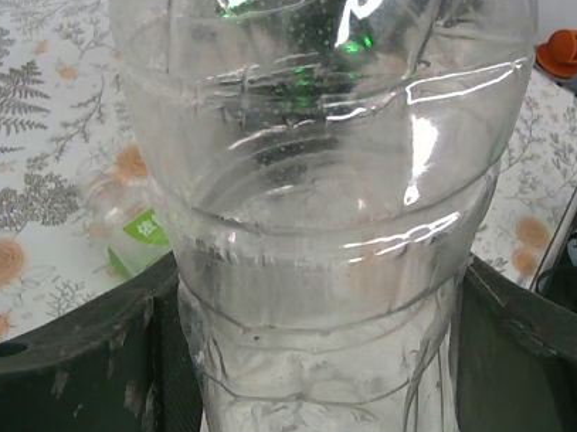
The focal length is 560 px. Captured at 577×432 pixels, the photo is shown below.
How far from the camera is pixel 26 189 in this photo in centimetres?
49.5

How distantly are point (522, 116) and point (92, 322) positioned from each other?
68.0 cm

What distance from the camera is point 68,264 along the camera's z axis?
469 mm

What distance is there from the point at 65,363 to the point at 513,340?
6.1cm

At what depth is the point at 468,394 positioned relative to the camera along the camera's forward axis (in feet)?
0.367

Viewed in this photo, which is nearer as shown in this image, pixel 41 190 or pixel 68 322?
pixel 68 322

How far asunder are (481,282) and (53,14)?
62.4cm

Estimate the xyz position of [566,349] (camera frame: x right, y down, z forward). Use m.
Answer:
(0.037, 0.018, 0.073)

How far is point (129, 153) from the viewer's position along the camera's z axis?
0.533 m

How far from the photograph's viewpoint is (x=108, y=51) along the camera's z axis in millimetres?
592

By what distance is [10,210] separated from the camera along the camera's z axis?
0.483 metres

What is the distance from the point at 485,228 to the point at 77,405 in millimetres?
551

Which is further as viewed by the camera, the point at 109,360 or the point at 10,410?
the point at 109,360

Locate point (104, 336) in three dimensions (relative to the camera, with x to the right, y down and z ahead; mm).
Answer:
(-27, 18, 85)

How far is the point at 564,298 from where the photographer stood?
53.6 cm

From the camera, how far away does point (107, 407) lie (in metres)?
0.081

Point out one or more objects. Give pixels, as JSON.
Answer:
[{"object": "nearly plain clear bottle", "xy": [328, 119]}]

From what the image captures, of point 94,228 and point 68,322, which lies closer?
point 68,322
